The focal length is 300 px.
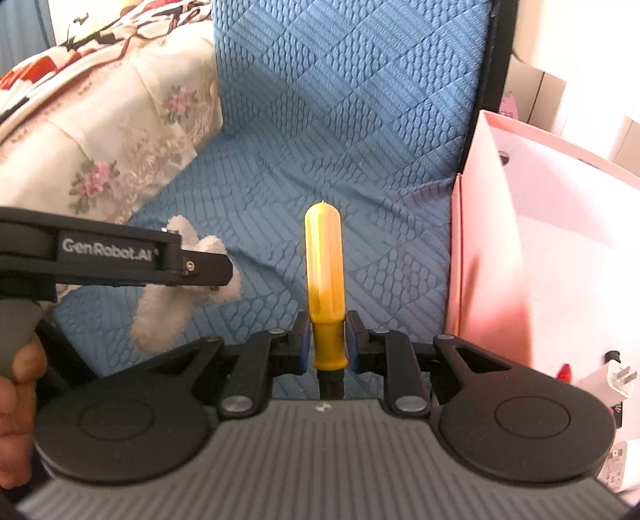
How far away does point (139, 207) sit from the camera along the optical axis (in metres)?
0.311

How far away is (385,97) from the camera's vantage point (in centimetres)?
30.7

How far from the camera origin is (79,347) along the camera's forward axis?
200 millimetres

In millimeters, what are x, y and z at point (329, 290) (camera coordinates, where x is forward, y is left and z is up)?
(125, -1, -15)

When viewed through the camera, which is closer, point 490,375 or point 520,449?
point 520,449

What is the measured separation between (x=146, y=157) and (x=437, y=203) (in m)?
0.353

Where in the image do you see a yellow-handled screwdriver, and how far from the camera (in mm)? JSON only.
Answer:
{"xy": [323, 272], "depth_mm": 126}

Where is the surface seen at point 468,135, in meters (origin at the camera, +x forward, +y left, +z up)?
(0.290, -0.161, 0.136)

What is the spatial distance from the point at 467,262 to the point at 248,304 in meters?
0.183

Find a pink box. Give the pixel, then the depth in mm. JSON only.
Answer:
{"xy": [552, 256], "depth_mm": 259}

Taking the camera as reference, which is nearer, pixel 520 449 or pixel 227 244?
pixel 520 449

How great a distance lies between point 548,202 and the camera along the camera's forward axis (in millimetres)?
273

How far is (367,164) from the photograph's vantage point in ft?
1.139

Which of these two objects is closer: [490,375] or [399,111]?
[490,375]

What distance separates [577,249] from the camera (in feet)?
0.860

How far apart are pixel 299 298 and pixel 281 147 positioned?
232 mm

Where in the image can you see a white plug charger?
(608, 384)

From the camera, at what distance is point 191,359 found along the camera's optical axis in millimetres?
77

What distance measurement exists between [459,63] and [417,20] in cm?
6.3

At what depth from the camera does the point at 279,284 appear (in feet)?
0.804
